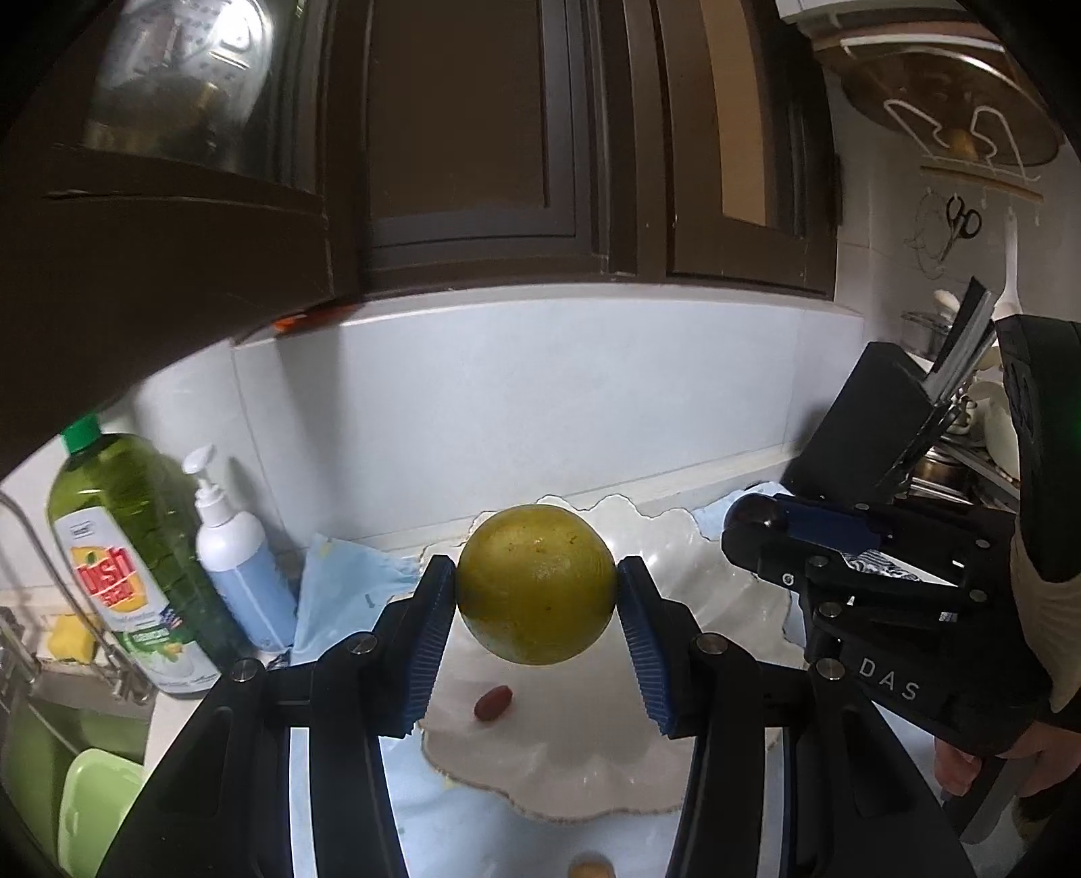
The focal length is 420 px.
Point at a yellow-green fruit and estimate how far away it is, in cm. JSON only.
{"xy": [534, 568], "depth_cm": 10.1}
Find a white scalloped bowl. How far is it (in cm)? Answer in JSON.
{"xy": [575, 748], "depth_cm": 22.3}
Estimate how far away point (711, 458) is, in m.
0.456
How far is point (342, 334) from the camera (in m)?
0.269
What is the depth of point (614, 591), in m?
0.112
